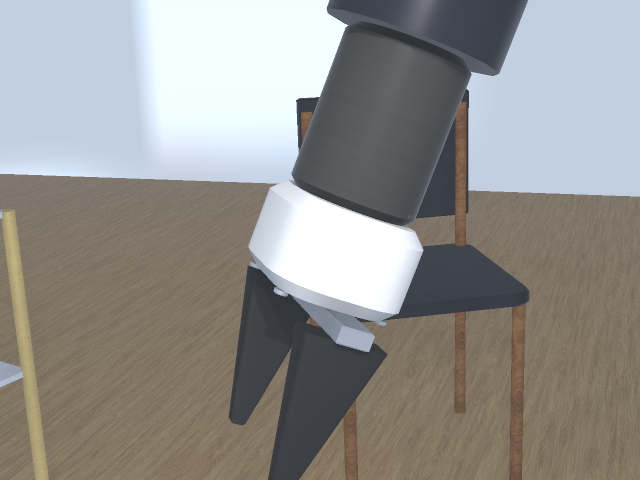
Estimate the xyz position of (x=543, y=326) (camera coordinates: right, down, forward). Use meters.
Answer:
(0.727, 0.281, 3.100)

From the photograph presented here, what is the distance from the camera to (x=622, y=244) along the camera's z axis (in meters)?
3.970

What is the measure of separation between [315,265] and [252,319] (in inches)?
2.60

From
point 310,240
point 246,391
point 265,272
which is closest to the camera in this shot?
point 310,240

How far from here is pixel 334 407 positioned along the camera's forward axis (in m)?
0.304

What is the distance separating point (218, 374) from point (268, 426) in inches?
15.25

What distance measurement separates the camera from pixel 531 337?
9.881 ft

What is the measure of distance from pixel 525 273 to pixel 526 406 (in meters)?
1.171

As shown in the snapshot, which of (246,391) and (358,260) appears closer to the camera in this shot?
(358,260)

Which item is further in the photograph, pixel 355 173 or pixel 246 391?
pixel 246 391

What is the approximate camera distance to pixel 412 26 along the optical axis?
29.2cm

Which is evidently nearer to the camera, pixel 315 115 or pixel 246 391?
pixel 315 115

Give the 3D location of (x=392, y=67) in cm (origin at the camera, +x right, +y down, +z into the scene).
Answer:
(2.3, -5.5, 30.2)

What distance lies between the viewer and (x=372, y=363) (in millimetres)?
302

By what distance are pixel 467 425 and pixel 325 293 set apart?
7.300ft

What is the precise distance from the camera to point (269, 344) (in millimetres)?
363

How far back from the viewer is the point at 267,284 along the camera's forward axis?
0.357 m

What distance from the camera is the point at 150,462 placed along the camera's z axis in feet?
7.615

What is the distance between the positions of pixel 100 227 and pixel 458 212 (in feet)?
8.569

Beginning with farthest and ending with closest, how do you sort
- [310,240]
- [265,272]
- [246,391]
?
1. [246,391]
2. [265,272]
3. [310,240]

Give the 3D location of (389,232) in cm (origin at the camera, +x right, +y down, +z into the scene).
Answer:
(2.2, -0.2, 30.7)

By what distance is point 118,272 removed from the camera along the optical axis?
12.642 ft

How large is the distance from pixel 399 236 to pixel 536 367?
2576 millimetres
